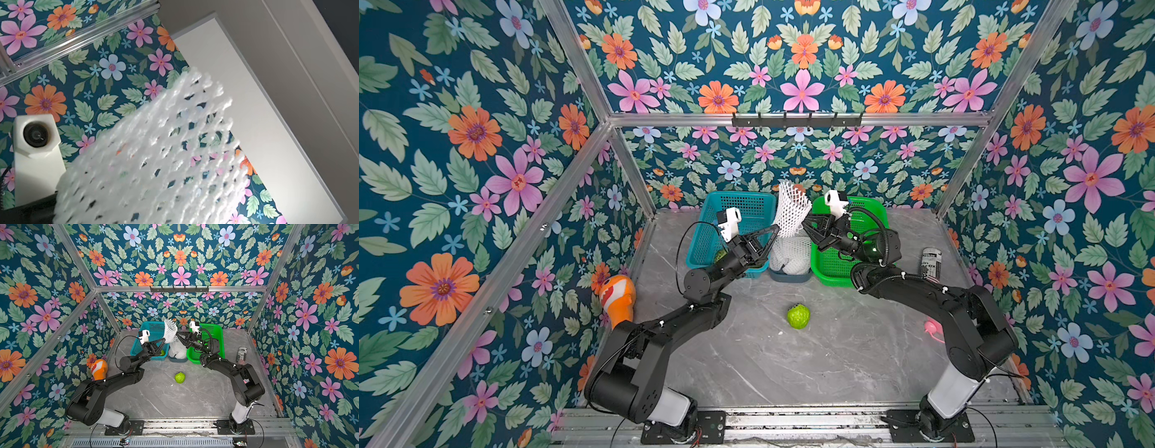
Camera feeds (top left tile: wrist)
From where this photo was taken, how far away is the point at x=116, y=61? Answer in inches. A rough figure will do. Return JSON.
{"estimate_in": 34}
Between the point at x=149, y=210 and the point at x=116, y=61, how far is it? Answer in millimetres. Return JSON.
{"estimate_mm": 799}
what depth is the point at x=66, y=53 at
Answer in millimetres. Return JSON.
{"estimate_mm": 792}
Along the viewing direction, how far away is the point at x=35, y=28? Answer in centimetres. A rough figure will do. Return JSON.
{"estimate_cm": 66}
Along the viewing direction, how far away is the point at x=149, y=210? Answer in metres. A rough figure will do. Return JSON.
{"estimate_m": 0.10}
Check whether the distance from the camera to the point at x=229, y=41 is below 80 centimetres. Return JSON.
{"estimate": false}
